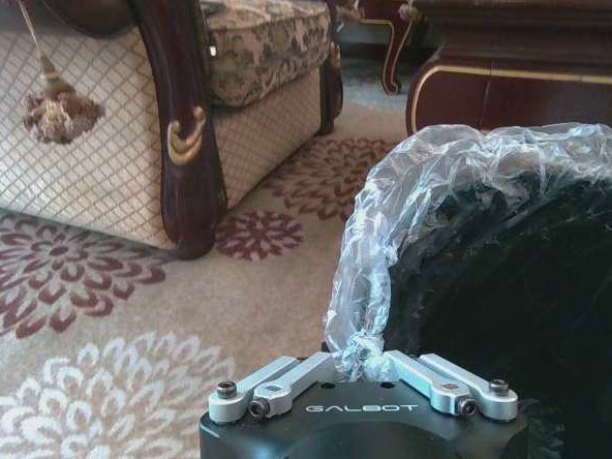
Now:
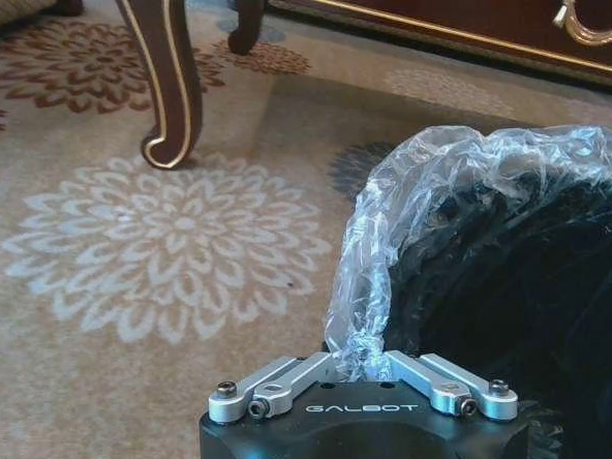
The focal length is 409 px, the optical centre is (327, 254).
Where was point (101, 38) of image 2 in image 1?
[350, 152]
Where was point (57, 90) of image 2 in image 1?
[330, 203]
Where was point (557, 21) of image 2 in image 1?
out of view
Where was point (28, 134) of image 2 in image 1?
[319, 245]
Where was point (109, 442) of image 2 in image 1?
out of view
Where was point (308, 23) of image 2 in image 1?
hidden
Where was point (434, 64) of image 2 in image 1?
out of view
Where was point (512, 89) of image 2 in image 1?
out of view
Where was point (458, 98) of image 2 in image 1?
out of view
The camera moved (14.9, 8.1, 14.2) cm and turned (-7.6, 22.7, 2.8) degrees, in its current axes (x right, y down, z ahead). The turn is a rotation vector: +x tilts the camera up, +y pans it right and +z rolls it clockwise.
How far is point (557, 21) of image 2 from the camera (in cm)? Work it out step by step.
Same point in image 1: out of view, so can't triangulate
Depth by eye ≈ 56.7 cm
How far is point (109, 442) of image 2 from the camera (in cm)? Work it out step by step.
Same point in image 1: out of view, so can't triangulate
Depth by eye ≈ 38.9 cm
